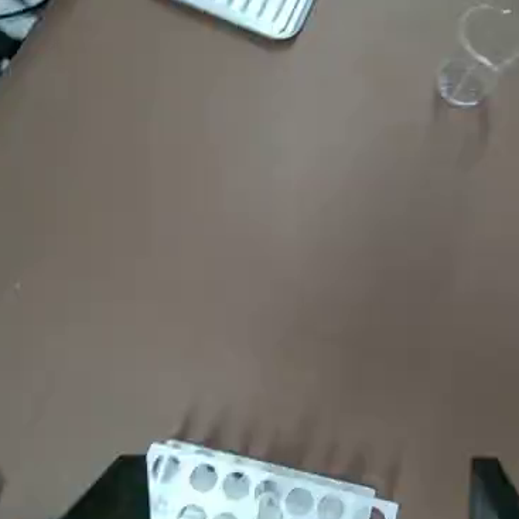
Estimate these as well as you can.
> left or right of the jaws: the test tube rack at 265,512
left
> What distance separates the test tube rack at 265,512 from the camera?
~470 mm
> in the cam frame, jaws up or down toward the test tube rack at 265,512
down
